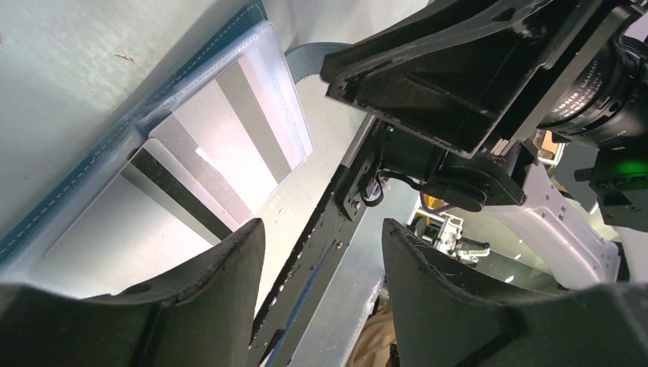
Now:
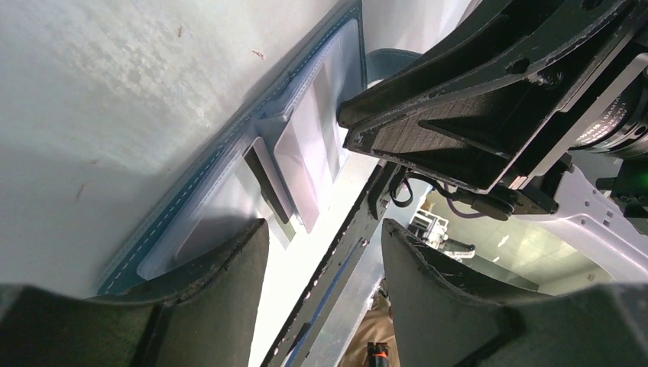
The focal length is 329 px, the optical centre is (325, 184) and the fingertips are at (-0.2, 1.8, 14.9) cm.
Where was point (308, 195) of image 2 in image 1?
[236, 195]
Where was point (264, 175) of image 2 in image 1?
[168, 176]
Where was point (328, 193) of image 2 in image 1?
[275, 195]
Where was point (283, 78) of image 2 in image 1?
[167, 81]
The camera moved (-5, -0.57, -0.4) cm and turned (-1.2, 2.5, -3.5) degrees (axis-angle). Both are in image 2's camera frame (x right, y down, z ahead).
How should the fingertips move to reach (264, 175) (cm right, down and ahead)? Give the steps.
In image 1: (168, 176)
Lens distortion: small
Corrected for the turn = (168, 176) rotated by (1.2, -2.5, 3.5) degrees = (151, 159)
Disparity in x = 151 − 264 = -113 px
Pixels from centre = 151 − 325 = -174 px
Depth = (focal length × move right − pixels from centre × move ahead) ÷ disparity = (329 × (-5) − (-174) × (-0.4)) ÷ (-113) = (-1645 − 69.6) ÷ (-113) = -1714.6 ÷ (-113) = 15.2 cm
Right of the camera = (x − centre x) × depth ÷ focal length = (264 − 325) × 15.2 ÷ 329 = -2.8 cm
Down from the camera = (y − centre y) × depth ÷ focal length = (175 − 184) × 15.2 ÷ 329 = -0.4 cm
Offset = (right, down, depth) − fingertips = (-2.8, -0.4, 15.2) − (-0.2, 1.8, 14.9) = (-2.6, -2.2, 0.3) cm
Between the fingers? no
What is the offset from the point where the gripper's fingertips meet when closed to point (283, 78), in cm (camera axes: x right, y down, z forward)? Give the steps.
In image 1: (167, 81)
Lens distortion: small
Corrected for the turn = (167, 81) rotated by (1.2, -2.5, 3.5) degrees = (155, 61)
Disparity in x = 155 − 283 = -128 px
Pixels from centre = 155 − 325 = -170 px
Depth = (focal length × move right − pixels from centre × move ahead) ÷ disparity = (329 × (-5) − (-170) × (-0.4)) ÷ (-128) = (-1645 − 68) ÷ (-128) = -1713 ÷ (-128) = 13.4 cm
Right of the camera = (x − centre x) × depth ÷ focal length = (283 − 325) × 13.4 ÷ 329 = -1.7 cm
Down from the camera = (y − centre y) × depth ÷ focal length = (78 − 184) × 13.4 ÷ 329 = -4.3 cm
Offset = (right, down, depth) − fingertips = (-1.7, -4.3, 13.4) − (-0.2, 1.8, 14.9) = (-1.5, -6.1, -1.5) cm
Between the fingers? no
